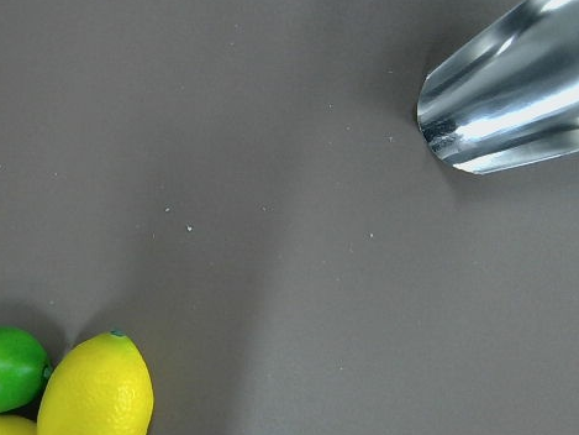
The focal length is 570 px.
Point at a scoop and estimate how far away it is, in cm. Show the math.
Pixel: (527, 94)
Edges: (510, 11), (547, 158)
Apparent span = √((547 - 510)² + (158 - 11)²) = 152 px
Physical span ≈ 9.1 cm
Distance = focal length × physical span / apparent span = 570 × 9.1 / 152 = 34.1 cm
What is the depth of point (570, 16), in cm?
33.1
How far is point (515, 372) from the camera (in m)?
0.353
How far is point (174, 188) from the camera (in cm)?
38.4
